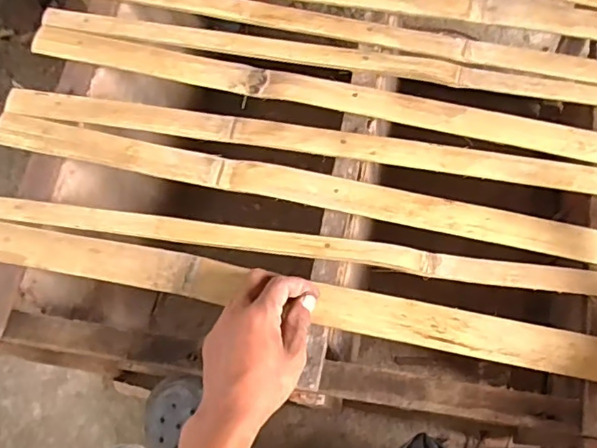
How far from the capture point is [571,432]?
0.430m

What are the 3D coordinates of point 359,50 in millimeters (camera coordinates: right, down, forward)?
(68, -182, 593)

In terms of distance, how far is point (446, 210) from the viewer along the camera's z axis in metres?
0.504

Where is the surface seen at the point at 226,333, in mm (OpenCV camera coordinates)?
(-55, 88, 432)

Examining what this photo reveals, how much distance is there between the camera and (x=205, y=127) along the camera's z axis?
581 millimetres

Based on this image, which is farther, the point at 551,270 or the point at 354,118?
the point at 354,118

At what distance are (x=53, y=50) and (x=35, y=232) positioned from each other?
0.210 m

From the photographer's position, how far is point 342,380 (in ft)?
1.557

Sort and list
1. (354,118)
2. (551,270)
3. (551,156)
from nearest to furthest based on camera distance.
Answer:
(551,270) < (551,156) < (354,118)

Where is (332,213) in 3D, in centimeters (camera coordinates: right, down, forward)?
(3.6, -0.9, 52.9)

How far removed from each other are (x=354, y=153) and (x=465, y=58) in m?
0.162

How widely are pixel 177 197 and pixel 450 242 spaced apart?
0.438 meters

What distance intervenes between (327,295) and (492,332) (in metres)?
0.150

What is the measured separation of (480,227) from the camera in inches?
19.43

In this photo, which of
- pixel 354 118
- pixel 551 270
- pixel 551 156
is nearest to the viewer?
pixel 551 270

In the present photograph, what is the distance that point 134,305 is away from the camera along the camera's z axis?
743mm

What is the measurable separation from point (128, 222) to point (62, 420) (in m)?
0.370

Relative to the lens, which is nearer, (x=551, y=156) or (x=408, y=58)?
(x=551, y=156)

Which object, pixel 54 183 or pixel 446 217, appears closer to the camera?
pixel 446 217

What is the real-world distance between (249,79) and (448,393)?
0.373 metres

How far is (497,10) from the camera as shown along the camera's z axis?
58.6 cm

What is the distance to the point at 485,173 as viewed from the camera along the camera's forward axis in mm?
514

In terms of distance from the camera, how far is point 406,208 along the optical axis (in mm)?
508
